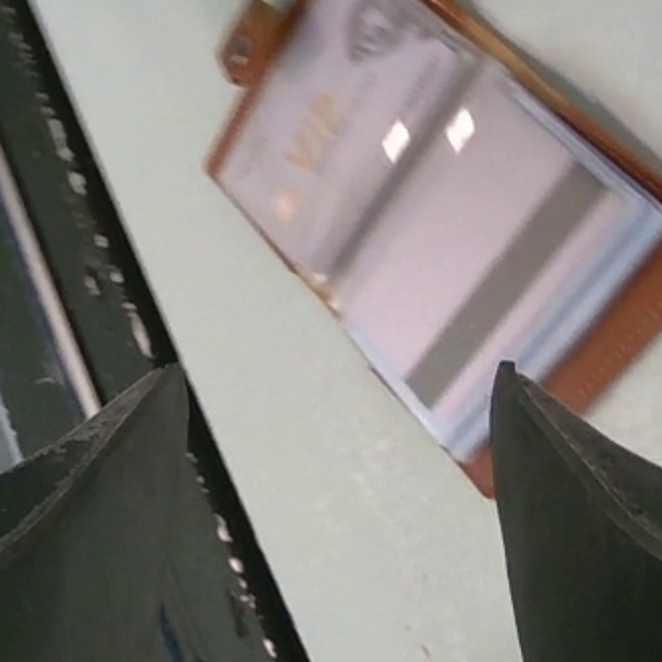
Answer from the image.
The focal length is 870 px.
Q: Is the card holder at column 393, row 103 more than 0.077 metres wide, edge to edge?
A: Yes.
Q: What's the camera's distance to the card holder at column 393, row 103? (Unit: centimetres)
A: Maybe 26 centimetres.
